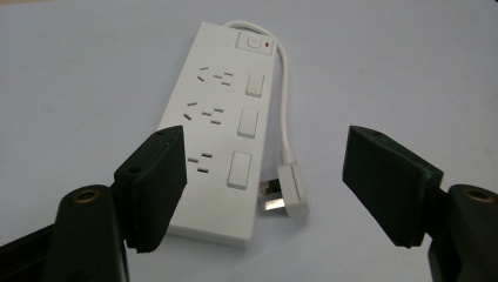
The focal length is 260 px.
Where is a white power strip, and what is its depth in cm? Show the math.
Pixel: (219, 105)
Endpoints: (160, 126), (265, 140)
Span in pixels = sqrt((265 - 160)^2 + (140 - 126)^2) = 106 px
Real span: about 8.4 cm
Distance = focal length * real span / span in pixels = 260 * 8.4 / 106 = 20.6 cm
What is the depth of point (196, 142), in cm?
19.7
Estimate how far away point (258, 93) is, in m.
0.229
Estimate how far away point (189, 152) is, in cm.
19.2
